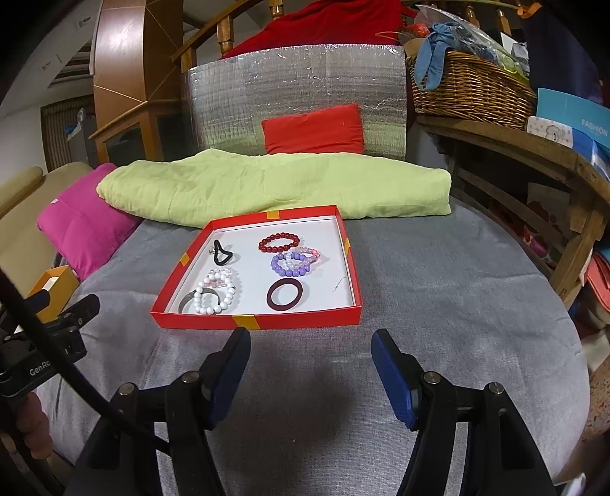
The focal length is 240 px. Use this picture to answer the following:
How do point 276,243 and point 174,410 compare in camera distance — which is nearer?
point 174,410

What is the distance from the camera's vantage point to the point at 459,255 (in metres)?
0.345

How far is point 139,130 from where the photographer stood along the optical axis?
2.206 ft

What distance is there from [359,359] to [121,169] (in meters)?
0.719

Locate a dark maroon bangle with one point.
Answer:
(285, 293)

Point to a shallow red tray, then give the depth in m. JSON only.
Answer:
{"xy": [259, 321], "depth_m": 0.246}

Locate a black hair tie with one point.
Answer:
[222,253]

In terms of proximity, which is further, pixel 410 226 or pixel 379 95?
pixel 379 95

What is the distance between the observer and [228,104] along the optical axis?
31.80 inches

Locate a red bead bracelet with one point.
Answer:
[278, 241]

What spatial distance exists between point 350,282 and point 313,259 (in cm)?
7.0

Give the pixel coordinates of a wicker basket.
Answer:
(469,88)

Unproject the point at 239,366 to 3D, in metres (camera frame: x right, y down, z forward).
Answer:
(-0.031, 0.043, 0.095)

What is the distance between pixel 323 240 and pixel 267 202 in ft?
0.513

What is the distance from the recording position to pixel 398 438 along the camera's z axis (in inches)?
5.82

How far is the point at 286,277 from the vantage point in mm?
322

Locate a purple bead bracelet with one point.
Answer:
(294, 270)

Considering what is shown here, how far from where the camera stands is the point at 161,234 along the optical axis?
18.99 inches

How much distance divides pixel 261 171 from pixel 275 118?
547 mm

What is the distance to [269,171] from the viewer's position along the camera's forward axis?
50.1 centimetres

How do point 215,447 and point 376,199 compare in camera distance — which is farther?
point 376,199

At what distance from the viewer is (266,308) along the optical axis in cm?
27.9

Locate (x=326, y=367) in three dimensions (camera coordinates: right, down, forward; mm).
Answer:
(17, 96, 214)
